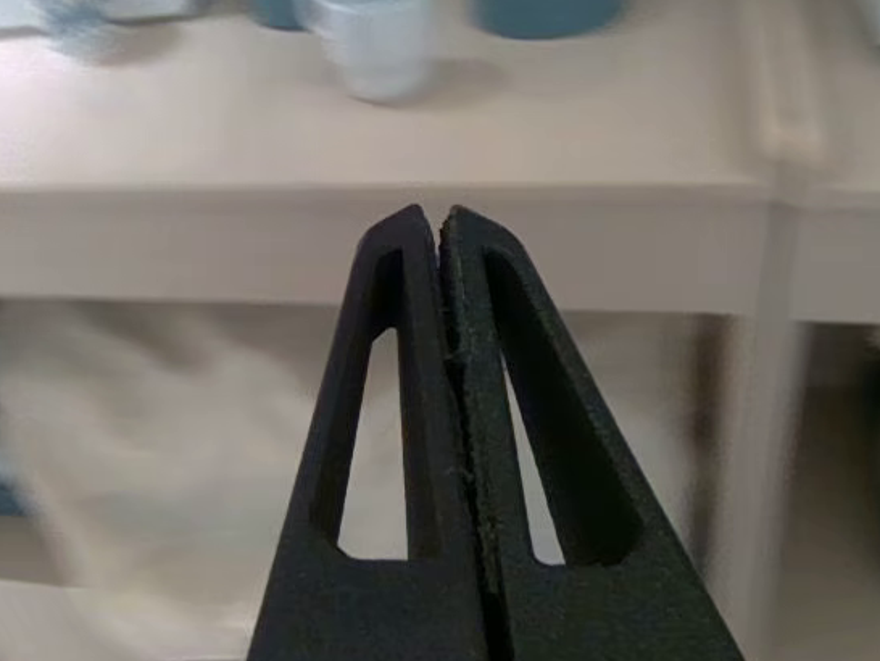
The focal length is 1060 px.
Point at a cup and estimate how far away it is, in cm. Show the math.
Location: (365, 8)
Edges: (311, 31), (432, 31)
Size in pixels = 432 - 311 = 121 px
Physical size ≈ 8.1 cm
Depth = focal length * physical size / size in pixels = 1060 * 8.1 / 121 = 71.0 cm
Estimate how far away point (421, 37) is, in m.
0.703
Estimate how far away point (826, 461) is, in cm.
102.3
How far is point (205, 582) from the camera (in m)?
1.037
